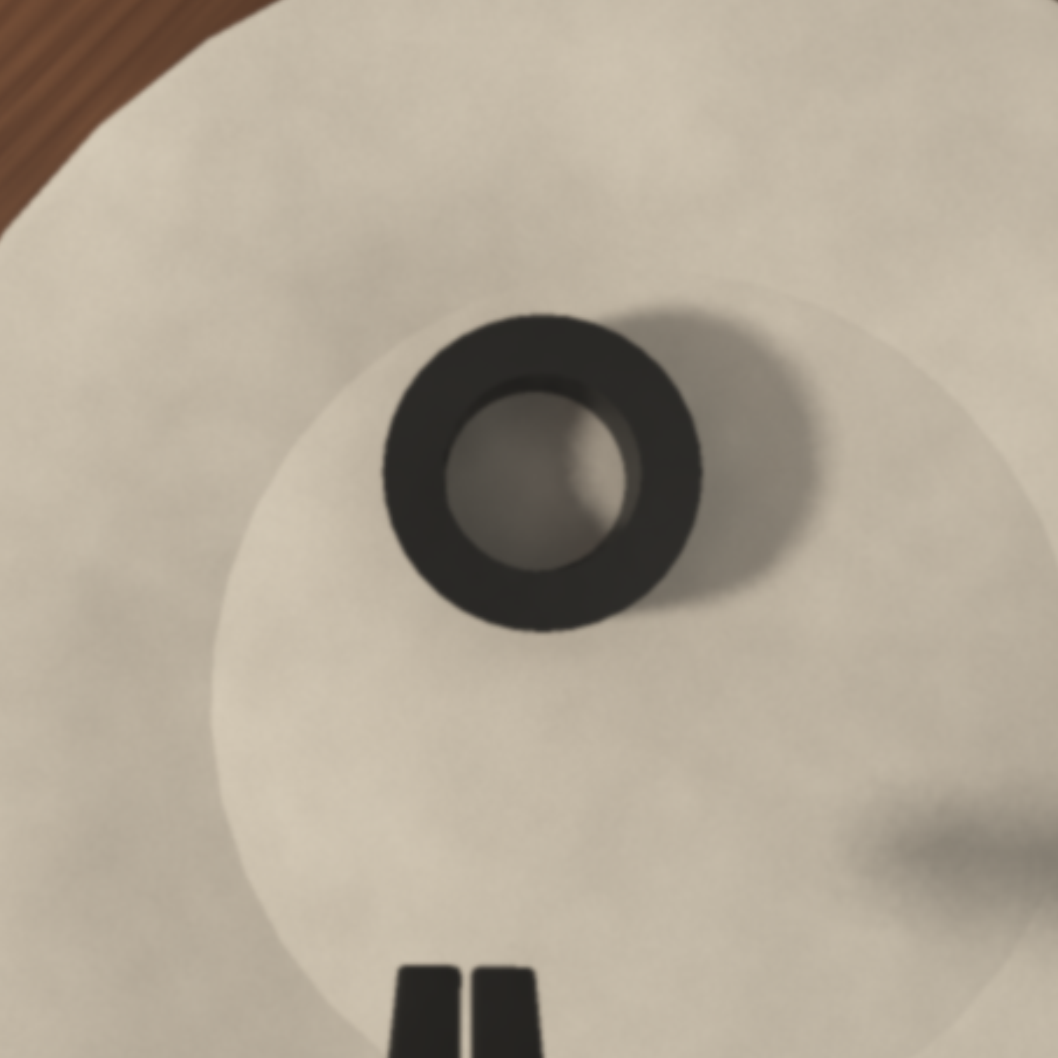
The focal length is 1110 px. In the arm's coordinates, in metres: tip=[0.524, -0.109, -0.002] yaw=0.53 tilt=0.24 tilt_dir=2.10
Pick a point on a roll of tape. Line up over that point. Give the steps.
Roll of tape: pixel (613, 400)
Where the gripper would land: (467, 879)
Offset right in the image ≈ 0.022 m
Offset up in the image ≈ 0.082 m
Image right, in the arm's axes = (cos(yaw), sin(yaw)) = (cos(0.53), sin(0.53)) = (0.863, 0.506)
Image up, in the arm's axes = (-sin(yaw), cos(yaw)) = (-0.506, 0.863)
Move = offset right * image right + offset up * image up = 0.022 * (0.863, 0.506) + 0.082 * (-0.506, 0.863) = (-0.023, 0.082) m
Target = tip + move = (0.524, -0.109) + (-0.023, 0.082) = (0.501, -0.027) m
Length of the move = sqrt((-0.023)^2 + 0.082^2) = 0.085 m
Lined up to begin with (within 0.02 m)? 0.085 >= 0.02, so no
